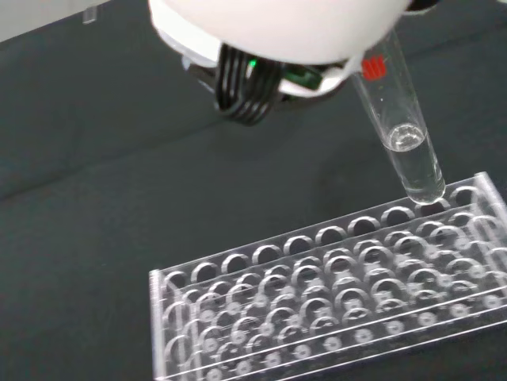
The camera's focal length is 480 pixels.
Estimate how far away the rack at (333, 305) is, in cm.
36.8
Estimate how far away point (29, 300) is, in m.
0.470
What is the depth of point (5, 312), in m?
0.470
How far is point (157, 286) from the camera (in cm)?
34.8
